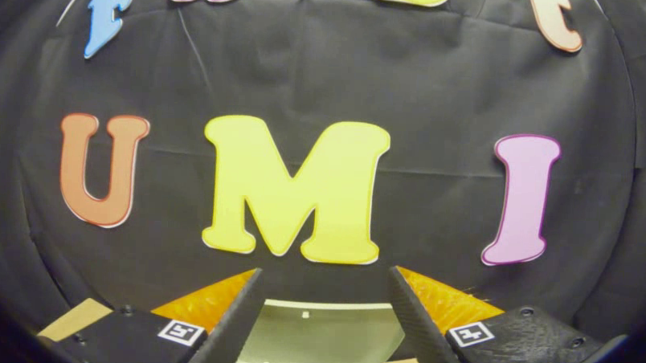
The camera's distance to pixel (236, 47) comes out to 42.1cm.
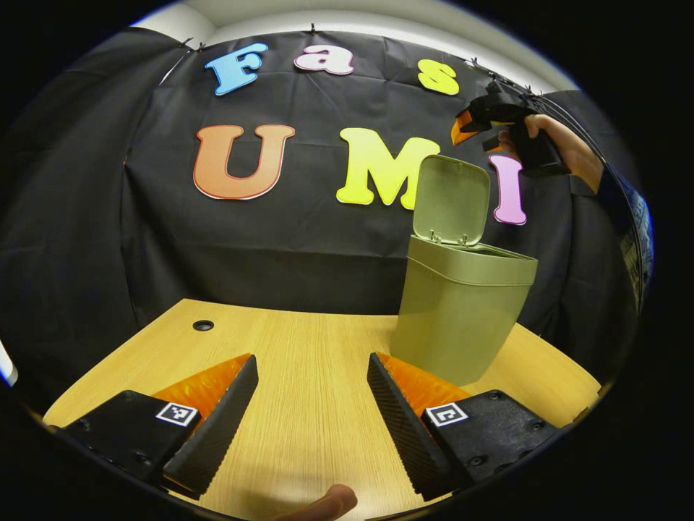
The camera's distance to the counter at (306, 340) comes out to 47.3cm.
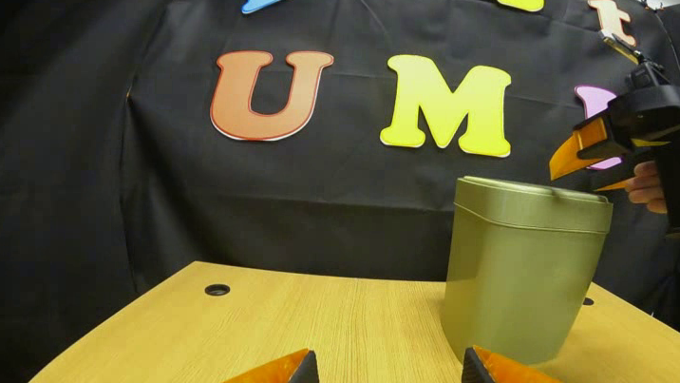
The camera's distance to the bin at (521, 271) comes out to 29.2cm.
